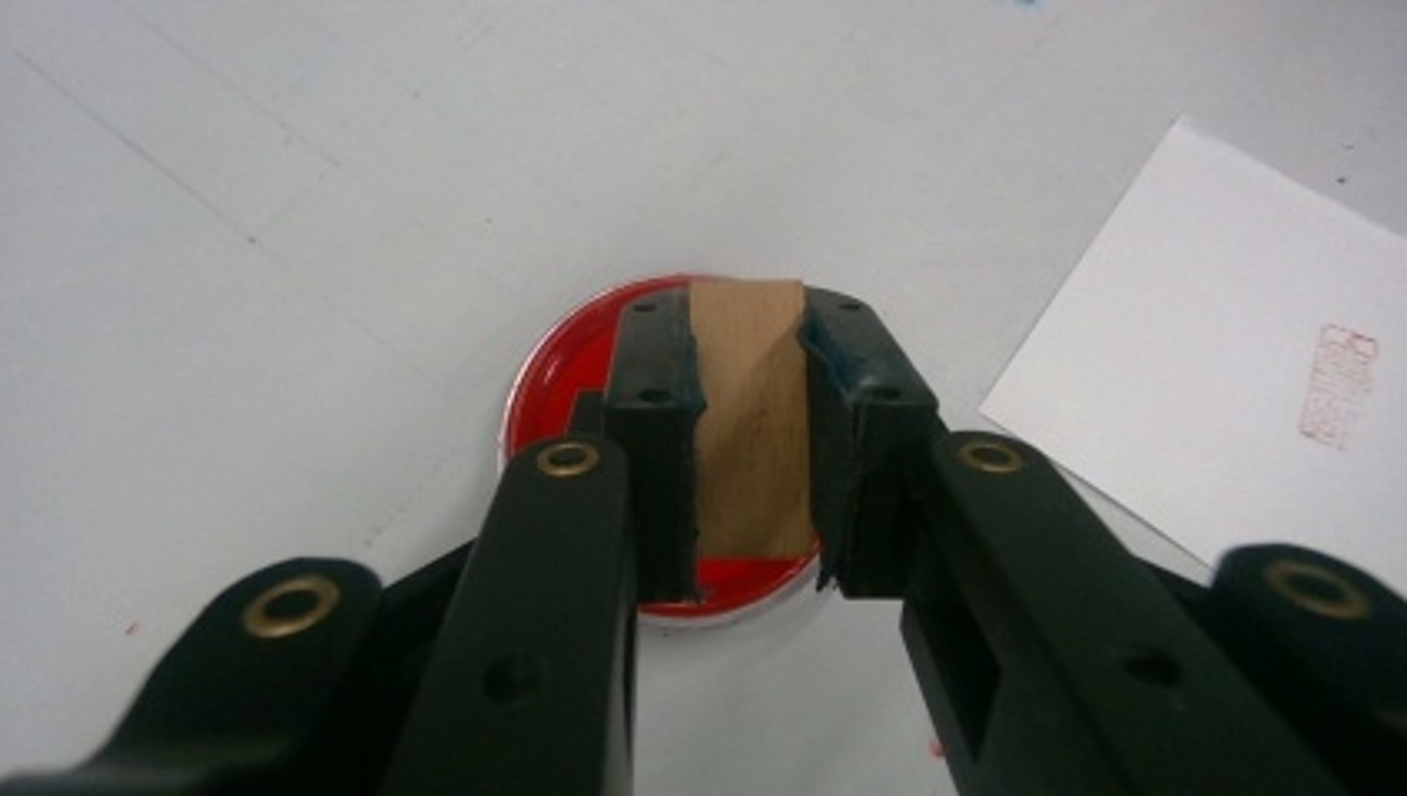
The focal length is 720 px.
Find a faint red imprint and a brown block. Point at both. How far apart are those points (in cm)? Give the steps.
Faint red imprint: pixel (1345, 353), depth: about 17.5 cm
Brown block: pixel (744, 313), depth: about 10.1 cm
Gap in the image plane: about 15.1 cm
Depth gap = 17.5 - 10.1 = 7.4 cm
Total distance = sqrt(gap in the image plane^2 + depth gap^2) = sqrt(15.1^2 + 7.4^2) = 16.8 cm
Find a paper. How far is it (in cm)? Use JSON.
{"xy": [1202, 376], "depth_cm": 17.3}
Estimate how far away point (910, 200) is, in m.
0.190
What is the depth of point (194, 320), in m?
0.179
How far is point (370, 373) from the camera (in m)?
0.174
